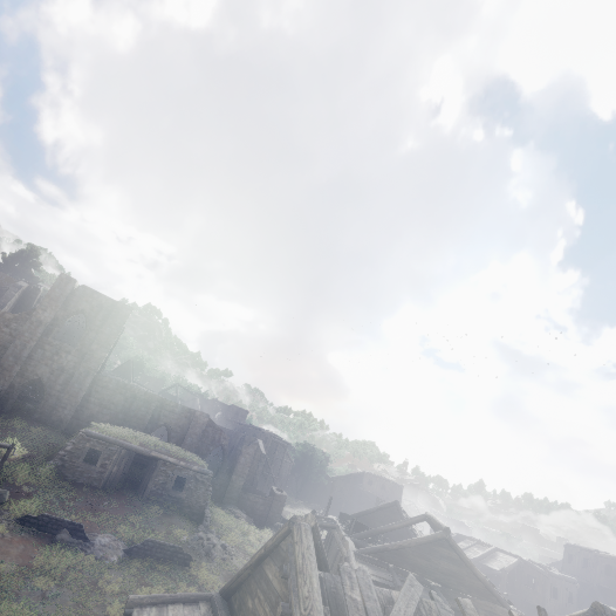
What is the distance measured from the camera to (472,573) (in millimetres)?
19194

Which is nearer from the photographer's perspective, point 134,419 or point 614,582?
point 134,419

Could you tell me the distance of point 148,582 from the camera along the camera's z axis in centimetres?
1564

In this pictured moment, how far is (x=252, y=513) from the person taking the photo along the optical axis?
33314 mm

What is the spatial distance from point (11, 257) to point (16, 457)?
64606mm

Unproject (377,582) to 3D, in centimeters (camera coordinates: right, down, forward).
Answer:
(364, 1446, 1895)

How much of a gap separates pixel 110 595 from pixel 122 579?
1.31 m

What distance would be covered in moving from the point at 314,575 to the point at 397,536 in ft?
98.4

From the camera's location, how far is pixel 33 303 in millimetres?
37114

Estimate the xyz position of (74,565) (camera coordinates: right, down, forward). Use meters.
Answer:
(-9.50, 10.50, 14.58)

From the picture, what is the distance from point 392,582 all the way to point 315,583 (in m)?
14.2

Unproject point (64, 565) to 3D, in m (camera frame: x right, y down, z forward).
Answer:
(-9.41, 10.01, 13.89)

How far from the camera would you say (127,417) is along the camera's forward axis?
99.0ft

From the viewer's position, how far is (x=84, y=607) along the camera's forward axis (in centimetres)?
1277

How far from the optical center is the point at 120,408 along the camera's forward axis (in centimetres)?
3008

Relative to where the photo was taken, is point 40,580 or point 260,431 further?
point 260,431

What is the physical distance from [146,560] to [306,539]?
14040 millimetres

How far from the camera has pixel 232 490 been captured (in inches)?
1285

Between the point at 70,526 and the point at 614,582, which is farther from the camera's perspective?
the point at 614,582

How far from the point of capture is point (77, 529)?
1621 cm

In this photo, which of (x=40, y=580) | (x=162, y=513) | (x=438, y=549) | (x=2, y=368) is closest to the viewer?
(x=40, y=580)

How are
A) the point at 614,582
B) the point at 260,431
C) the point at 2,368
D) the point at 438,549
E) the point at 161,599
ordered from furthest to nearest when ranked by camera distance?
the point at 260,431 → the point at 614,582 → the point at 2,368 → the point at 438,549 → the point at 161,599

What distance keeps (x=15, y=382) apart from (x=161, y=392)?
41128 mm
